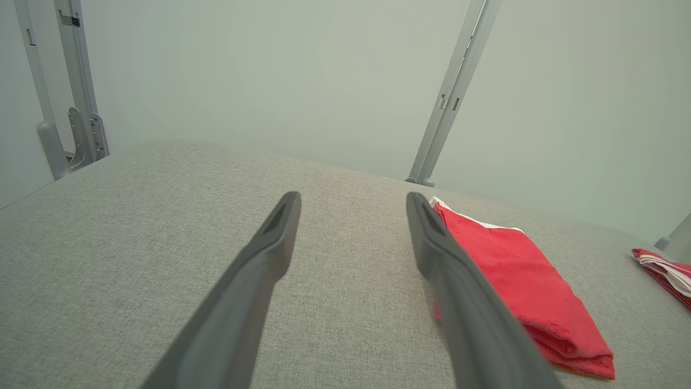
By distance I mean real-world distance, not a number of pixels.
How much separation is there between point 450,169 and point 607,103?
0.470 metres

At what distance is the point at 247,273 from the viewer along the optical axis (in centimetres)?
6.9

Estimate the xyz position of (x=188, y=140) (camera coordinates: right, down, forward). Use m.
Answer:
(-0.294, -0.086, 0.487)

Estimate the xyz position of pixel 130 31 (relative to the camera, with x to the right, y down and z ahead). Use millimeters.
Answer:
(-560, -405, 656)

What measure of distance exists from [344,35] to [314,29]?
0.076m

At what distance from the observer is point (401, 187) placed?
47.5 centimetres

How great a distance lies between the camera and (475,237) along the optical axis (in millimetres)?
284

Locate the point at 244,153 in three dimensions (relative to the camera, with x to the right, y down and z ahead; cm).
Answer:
(-17.7, -5.7, 46.1)

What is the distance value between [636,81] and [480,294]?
105.3 centimetres

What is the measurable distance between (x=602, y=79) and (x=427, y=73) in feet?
1.609

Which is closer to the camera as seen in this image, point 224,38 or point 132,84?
point 224,38

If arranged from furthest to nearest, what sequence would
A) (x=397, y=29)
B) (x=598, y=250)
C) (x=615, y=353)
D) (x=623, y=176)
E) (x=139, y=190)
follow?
1. (x=623, y=176)
2. (x=397, y=29)
3. (x=598, y=250)
4. (x=139, y=190)
5. (x=615, y=353)

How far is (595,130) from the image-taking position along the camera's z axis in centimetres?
75.9

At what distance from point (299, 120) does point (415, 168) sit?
1.261ft

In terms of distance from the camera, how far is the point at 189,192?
32.6 cm

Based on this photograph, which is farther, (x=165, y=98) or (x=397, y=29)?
(x=165, y=98)

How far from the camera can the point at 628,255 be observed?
43.0 cm

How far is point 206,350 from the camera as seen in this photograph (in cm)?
5.3

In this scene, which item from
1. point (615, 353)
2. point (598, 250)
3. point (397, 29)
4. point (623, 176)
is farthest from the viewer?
point (623, 176)

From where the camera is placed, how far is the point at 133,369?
16.4 cm

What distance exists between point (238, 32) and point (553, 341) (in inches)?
32.27

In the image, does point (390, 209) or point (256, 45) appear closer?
point (390, 209)

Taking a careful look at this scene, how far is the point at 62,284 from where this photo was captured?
19.8 cm
